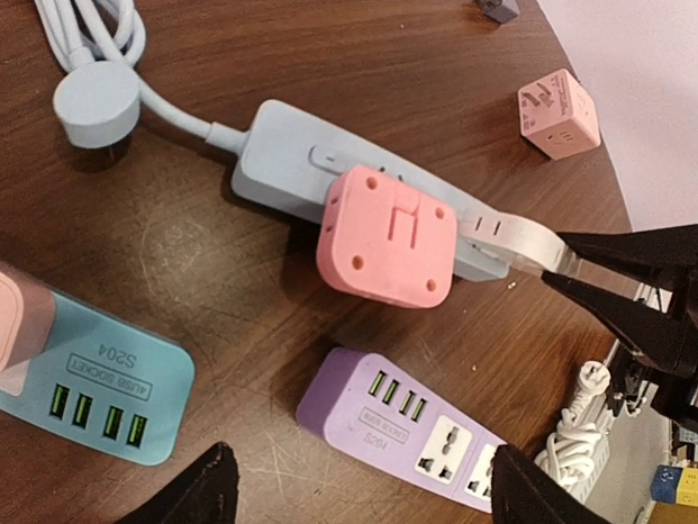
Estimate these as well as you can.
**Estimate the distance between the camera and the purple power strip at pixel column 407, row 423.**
approx. 17.6cm

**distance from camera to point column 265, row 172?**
approx. 15.9cm

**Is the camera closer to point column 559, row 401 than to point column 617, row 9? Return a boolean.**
true

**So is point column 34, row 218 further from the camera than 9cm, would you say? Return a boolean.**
true

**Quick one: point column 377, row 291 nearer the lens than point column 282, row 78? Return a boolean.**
true

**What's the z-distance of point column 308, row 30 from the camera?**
approx. 21.1cm

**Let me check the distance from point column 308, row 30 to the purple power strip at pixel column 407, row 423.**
approx. 23.8cm

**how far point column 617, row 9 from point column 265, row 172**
approx. 57.4cm

